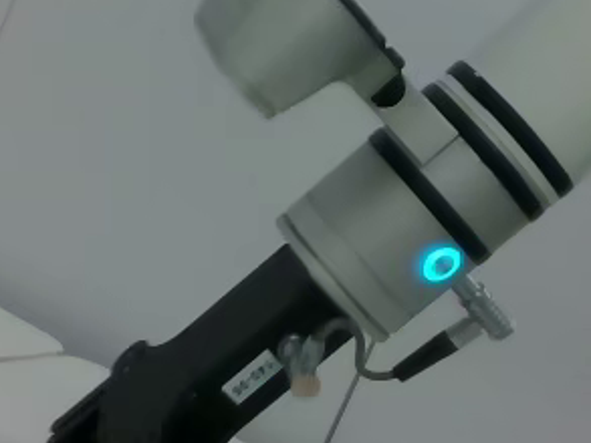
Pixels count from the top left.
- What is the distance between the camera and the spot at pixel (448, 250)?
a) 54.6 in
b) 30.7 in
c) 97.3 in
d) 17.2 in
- d
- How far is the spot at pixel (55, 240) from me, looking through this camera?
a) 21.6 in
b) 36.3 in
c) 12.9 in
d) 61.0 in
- b
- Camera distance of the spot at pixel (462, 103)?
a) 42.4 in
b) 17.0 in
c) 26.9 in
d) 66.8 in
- b
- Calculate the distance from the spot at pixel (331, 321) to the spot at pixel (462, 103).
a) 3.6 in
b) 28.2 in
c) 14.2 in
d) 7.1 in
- a
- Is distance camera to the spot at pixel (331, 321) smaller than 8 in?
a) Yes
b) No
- b
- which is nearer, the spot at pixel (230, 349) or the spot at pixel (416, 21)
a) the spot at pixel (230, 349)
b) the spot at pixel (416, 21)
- a
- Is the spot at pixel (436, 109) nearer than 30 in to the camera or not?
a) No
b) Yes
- b
